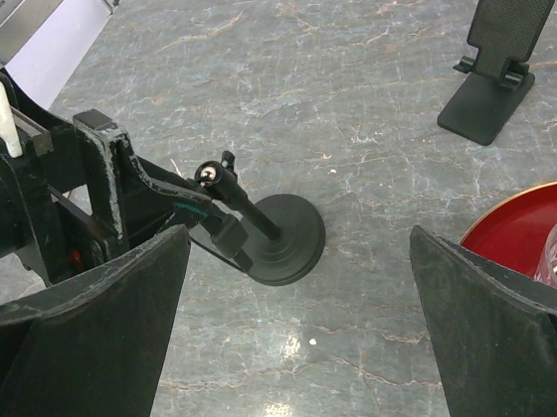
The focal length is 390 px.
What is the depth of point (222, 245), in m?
0.29
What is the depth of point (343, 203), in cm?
46.9
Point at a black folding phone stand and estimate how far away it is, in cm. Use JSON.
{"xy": [511, 12], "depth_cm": 38.0}
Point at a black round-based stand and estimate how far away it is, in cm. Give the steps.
Position in the image: (281, 260)
Edges: (282, 195), (285, 284)
Size in pixels = sqrt((285 - 282)^2 + (284 - 195)^2) = 89 px
Actual size: about 10.8 cm
Depth = focal length * actual size / size in pixels = 390 * 10.8 / 89 = 47.3 cm
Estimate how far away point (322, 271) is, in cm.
43.7
